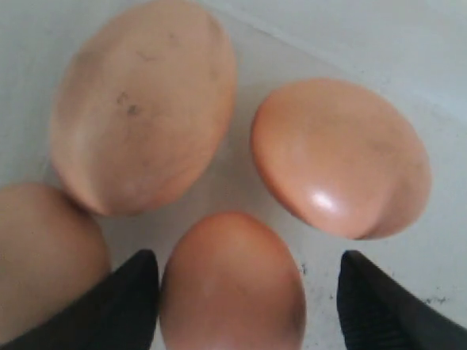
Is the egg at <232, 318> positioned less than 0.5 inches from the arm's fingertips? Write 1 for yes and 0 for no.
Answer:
0
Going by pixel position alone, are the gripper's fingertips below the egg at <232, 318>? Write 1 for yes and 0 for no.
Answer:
0
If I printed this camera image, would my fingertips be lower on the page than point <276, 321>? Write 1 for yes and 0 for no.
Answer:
0
